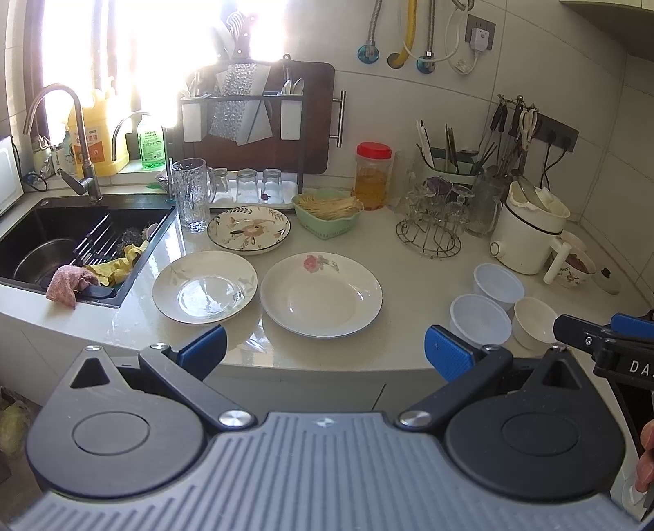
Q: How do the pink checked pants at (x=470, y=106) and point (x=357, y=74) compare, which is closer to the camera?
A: Not visible
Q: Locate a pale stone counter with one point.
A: (x=409, y=286)
